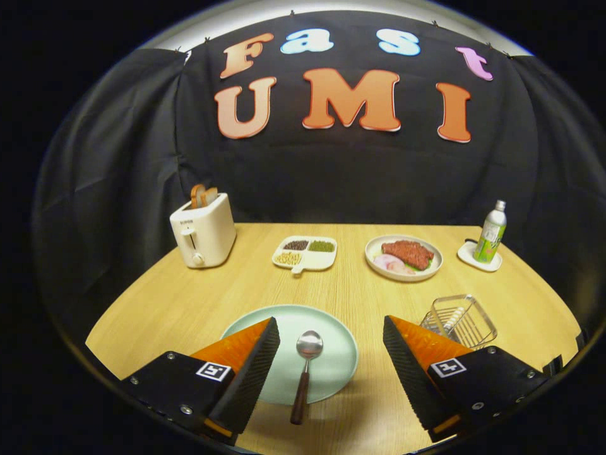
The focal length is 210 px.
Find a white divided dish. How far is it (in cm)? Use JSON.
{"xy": [304, 253], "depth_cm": 52.7}
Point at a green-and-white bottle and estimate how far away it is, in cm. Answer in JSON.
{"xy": [491, 232], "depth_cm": 40.4}
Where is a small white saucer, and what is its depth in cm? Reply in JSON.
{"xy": [491, 266], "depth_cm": 42.4}
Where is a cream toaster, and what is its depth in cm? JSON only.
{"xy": [202, 230], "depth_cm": 42.6}
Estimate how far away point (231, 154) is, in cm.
74.7
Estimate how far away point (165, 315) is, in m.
0.296
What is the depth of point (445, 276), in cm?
42.6
